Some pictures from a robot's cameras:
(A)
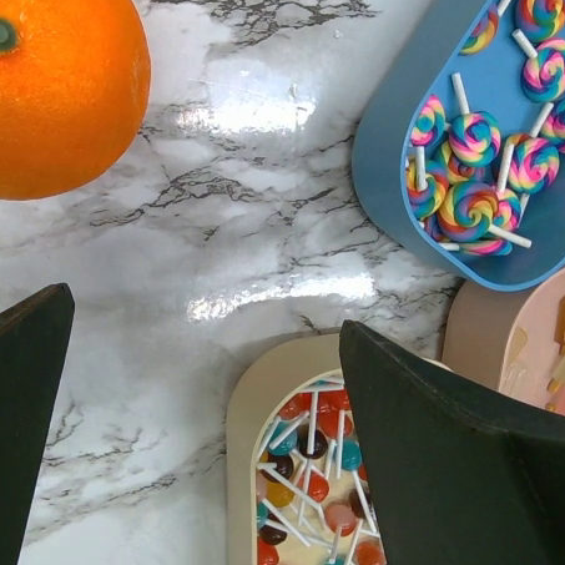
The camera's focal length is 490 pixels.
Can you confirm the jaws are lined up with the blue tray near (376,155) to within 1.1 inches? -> no
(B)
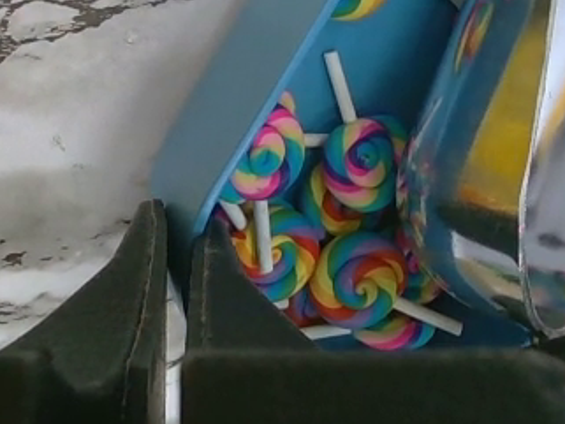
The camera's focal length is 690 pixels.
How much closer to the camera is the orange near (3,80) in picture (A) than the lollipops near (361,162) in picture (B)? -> 2.3 inches
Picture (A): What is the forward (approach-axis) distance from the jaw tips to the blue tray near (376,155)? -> approximately 2.9 inches
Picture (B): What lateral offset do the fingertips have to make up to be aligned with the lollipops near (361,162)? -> right 1.6 inches
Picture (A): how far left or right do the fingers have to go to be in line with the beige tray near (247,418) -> right 0.6 inches
